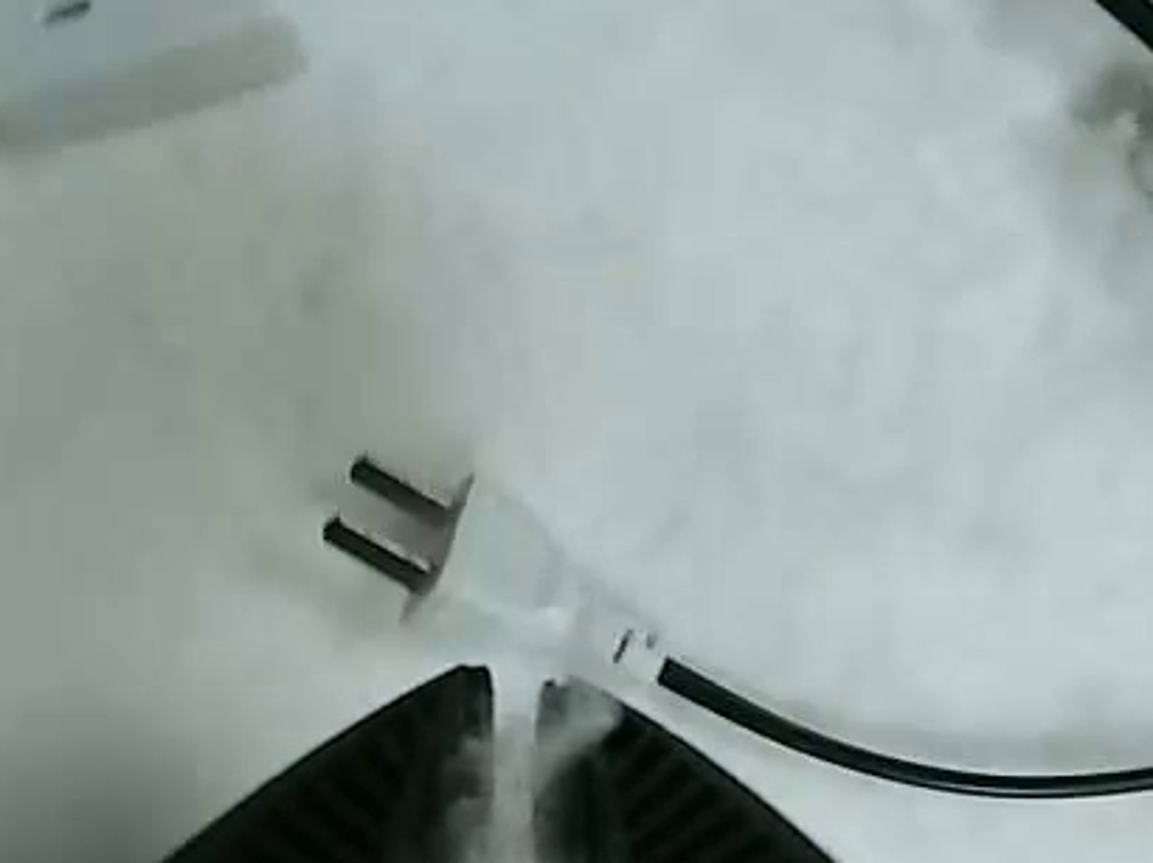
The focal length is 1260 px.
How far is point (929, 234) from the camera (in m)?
0.19
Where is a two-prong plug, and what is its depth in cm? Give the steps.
Pixel: (479, 566)
Endpoints: (479, 634), (525, 510)
Size in the image = √((525 - 479)² + (634 - 510)²) = 132 px
Real size ≈ 2.0 cm
Distance = focal length × real size / size in the image = 1260 × 2.0 / 132 = 19.1 cm
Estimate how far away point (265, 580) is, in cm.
19.3
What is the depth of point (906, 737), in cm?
19.3
